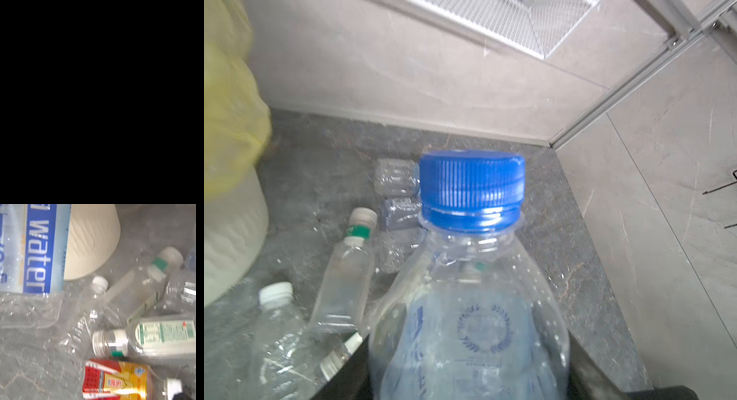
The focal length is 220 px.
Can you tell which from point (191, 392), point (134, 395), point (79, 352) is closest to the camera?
point (134, 395)

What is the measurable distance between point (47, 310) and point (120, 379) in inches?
8.69

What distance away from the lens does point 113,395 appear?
1.044ft

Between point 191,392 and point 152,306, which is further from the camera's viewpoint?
point 152,306

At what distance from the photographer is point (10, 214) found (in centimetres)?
10.5

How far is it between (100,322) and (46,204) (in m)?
0.335

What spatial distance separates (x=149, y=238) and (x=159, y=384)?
0.892 feet

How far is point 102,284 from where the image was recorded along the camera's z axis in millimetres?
439

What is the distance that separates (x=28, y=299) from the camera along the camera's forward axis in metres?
0.121

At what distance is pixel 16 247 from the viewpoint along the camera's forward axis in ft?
0.360

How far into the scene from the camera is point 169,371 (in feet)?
1.185

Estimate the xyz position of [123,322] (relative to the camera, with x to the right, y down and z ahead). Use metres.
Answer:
(0.037, 0.030, 0.370)

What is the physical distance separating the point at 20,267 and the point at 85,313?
34.4 centimetres

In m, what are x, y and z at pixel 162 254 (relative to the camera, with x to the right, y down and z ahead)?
(0.112, -0.082, 0.408)

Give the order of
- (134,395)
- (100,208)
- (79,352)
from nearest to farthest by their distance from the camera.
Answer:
1. (134,395)
2. (100,208)
3. (79,352)

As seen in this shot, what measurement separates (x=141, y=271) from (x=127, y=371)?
0.523 ft

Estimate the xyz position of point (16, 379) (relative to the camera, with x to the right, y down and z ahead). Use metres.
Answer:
(-0.170, 0.147, 0.441)

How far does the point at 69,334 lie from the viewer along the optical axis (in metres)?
0.444

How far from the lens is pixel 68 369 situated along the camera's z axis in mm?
415

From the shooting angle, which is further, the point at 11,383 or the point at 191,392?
the point at 11,383

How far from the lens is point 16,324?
128 mm

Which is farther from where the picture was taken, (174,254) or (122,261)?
(122,261)
